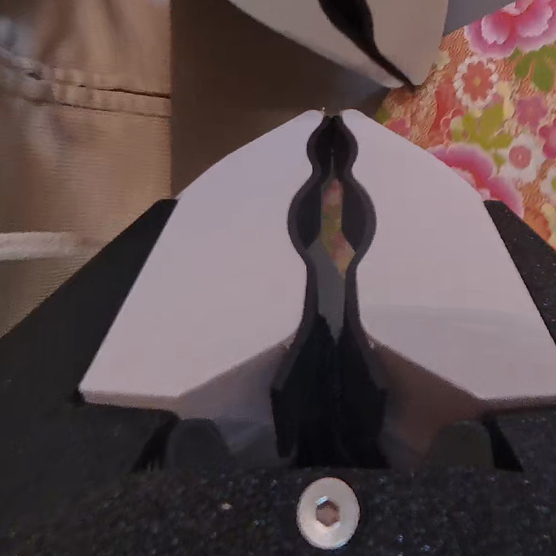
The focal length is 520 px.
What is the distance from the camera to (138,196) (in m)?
0.216

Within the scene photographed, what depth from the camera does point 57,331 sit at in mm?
79

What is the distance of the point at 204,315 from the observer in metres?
0.079

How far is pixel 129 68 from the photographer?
0.207 metres

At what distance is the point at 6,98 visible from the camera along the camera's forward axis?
0.179 m

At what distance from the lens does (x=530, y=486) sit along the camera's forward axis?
5.6 cm
